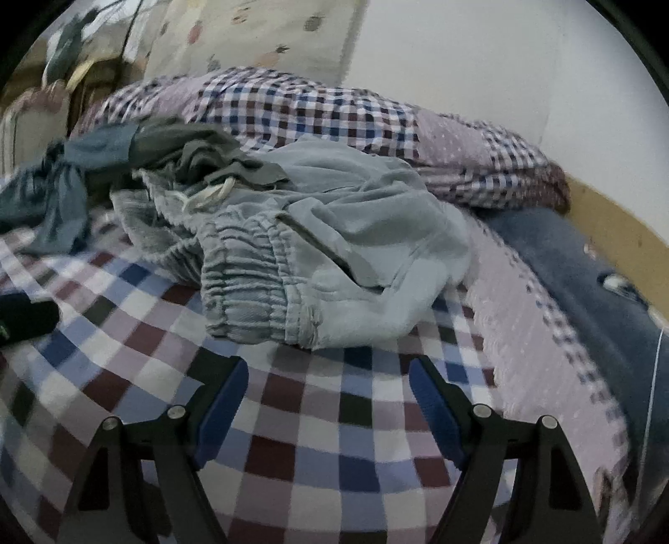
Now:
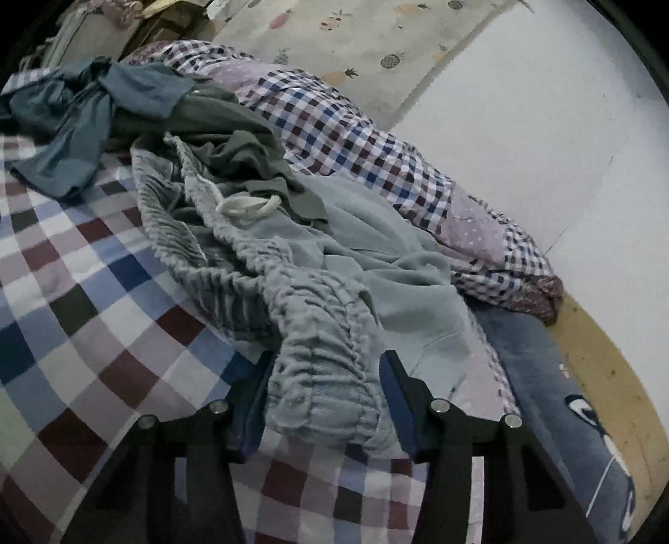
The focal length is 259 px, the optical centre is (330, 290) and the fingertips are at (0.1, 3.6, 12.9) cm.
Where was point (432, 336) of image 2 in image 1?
[418, 241]
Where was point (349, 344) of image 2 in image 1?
[270, 259]
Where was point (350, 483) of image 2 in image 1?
[354, 388]
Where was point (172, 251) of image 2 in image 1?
[155, 250]
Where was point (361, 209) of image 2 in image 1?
[320, 158]
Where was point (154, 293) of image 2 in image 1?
[156, 281]
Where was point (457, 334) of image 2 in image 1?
[444, 233]
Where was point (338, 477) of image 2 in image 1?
[340, 383]
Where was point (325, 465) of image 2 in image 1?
[324, 373]
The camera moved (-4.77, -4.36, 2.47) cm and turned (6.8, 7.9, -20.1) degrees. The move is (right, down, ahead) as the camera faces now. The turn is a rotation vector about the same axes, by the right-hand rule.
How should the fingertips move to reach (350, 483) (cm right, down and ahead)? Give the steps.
Same point in image 1: (354, 388)
Lens distortion: too large to triangulate
Estimated depth ≈ 13.9 cm
Right of the camera ≈ 1.3 cm
Down from the camera ≈ 13.1 cm
Offset = (right, down, depth) - fingertips = (1.3, 13.1, 13.9) - (0.1, 3.6, 12.9) = (1.2, 9.5, 1.0) cm
If I closed now, would that point be between the fingertips? no
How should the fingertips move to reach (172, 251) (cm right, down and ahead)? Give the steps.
Same point in image 1: (155, 250)
Lens distortion: too large to triangulate
Estimated depth ≈ 14.1 cm
Right of the camera ≈ -10.0 cm
Down from the camera ≈ -2.5 cm
Offset = (right, down, depth) - fingertips = (-10.0, -2.5, 14.1) - (0.1, 3.6, 12.9) = (-10.1, -6.1, 1.2) cm
If I closed now, would that point be between the fingertips? no
